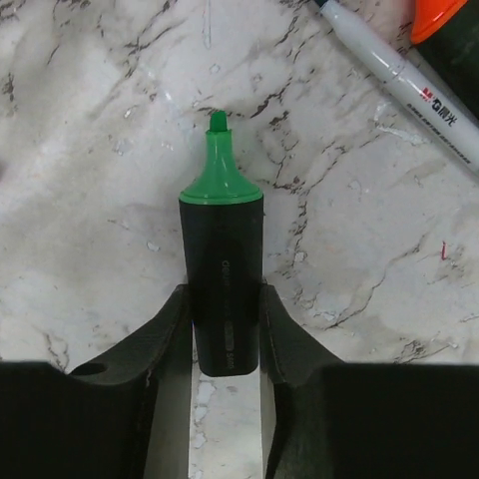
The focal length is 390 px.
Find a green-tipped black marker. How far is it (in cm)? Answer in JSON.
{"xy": [222, 205], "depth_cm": 12.0}
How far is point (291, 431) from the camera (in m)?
0.05
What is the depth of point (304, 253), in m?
0.15
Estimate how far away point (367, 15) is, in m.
0.12
